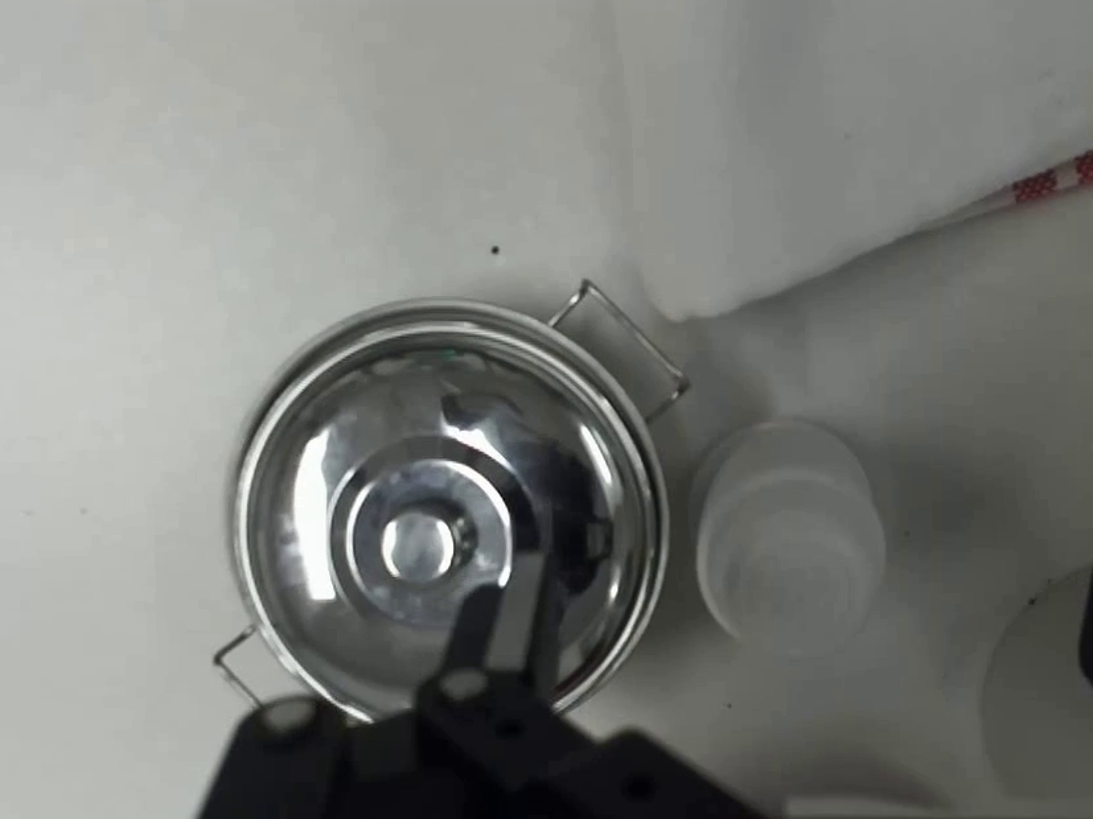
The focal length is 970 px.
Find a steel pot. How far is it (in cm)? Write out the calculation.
Position in the image: (448, 427)
Edge pixels: (234, 476), (668, 520)
Size in the image = √((668 − 234)² + (520 − 476)²) = 436 px
Actual size ≈ 9.8 cm
Depth = focal length × actual size ÷ size in the image = 970 × 9.8 ÷ 436 = 21.8 cm
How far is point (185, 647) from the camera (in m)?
0.27
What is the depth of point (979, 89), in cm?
19.9
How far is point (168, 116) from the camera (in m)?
0.24
